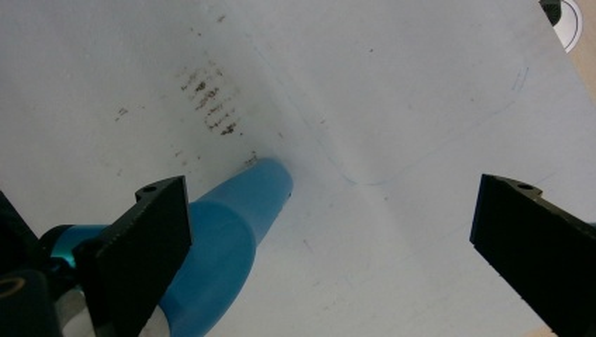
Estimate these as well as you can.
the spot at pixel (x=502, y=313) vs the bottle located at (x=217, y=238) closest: bottle located at (x=217, y=238)
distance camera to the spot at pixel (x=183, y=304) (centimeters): 11
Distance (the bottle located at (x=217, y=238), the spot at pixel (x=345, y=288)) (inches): 8
